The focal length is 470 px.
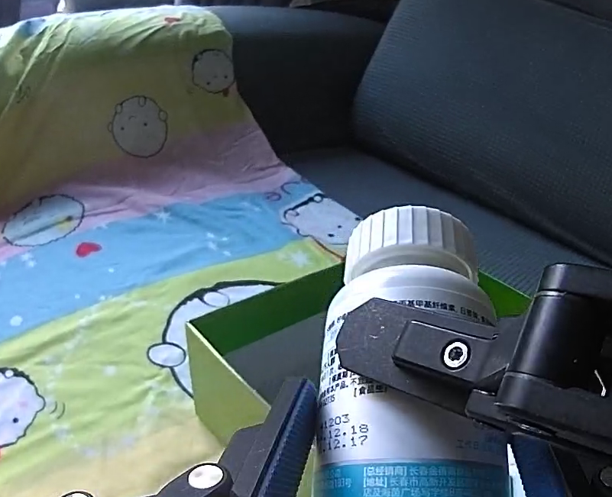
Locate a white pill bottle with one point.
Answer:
(411, 400)

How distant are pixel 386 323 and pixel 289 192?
1.564 feet

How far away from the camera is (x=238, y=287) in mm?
394

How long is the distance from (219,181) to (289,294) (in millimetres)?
314

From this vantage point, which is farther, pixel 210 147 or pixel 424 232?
pixel 210 147

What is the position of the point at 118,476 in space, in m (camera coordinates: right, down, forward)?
(-0.113, 0.124, 0.231)

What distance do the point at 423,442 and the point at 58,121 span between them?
0.56 metres

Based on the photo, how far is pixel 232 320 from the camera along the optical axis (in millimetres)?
263

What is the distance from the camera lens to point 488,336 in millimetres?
79

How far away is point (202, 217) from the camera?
19.04 inches

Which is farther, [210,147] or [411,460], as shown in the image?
[210,147]

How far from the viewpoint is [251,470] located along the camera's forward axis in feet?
0.27

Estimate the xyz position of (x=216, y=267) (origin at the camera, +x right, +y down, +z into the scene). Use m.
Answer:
(-0.081, 0.016, 0.418)

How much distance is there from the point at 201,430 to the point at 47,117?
434 millimetres

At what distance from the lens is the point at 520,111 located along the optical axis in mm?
583

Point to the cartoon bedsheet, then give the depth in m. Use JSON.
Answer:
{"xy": [37, 232], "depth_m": 0.433}

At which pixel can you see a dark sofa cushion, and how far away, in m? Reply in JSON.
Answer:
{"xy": [564, 125], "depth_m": 0.548}

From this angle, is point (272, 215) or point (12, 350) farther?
point (272, 215)

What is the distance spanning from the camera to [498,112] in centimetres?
60.1

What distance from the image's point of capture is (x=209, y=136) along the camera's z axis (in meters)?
0.60
